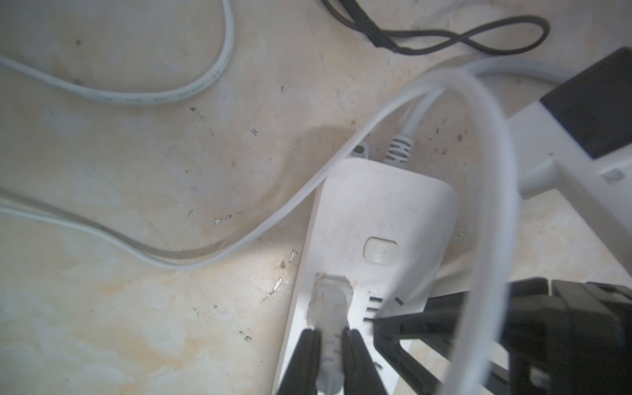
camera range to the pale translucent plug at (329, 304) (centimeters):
10
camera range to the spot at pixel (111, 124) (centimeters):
10
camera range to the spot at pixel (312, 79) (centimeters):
11
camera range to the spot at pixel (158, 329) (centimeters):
13
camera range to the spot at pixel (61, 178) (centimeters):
11
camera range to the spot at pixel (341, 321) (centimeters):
9
